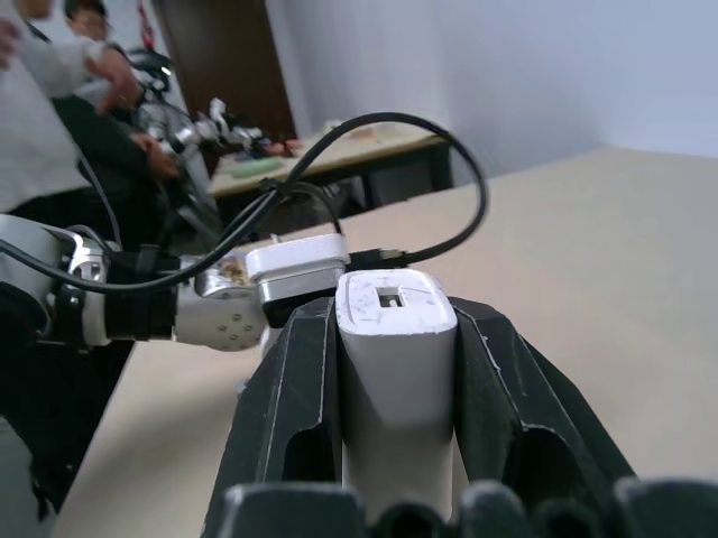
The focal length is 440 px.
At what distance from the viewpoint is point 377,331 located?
0.074 meters

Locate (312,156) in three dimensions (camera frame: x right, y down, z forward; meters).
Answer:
(-0.022, -0.058, 0.232)

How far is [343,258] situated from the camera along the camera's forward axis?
20.8 cm

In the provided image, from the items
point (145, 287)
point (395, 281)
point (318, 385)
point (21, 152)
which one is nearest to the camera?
point (318, 385)

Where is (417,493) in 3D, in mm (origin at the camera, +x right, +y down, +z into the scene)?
(13, 44, 87)

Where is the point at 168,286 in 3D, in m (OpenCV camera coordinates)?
(-0.102, 0.010, 0.244)

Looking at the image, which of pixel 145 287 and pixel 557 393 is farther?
pixel 145 287

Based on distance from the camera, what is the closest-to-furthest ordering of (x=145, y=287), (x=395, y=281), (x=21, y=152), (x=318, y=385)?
(x=318, y=385)
(x=395, y=281)
(x=145, y=287)
(x=21, y=152)

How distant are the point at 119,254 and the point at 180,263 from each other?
0.038m

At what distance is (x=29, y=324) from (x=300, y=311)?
0.820ft

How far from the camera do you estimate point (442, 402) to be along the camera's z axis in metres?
0.078

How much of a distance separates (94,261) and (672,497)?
0.297 metres

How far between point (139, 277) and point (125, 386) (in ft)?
0.560

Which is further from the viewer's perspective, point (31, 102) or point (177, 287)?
point (31, 102)

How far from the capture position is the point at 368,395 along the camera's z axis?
0.077 metres

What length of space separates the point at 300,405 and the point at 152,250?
26.7 cm

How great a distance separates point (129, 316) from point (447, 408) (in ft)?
0.844

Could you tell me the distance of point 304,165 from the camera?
0.226 m

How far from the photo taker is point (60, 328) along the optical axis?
0.888 feet

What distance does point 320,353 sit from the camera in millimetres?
68

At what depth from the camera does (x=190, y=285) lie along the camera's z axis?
0.293 meters

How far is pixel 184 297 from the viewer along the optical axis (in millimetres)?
288
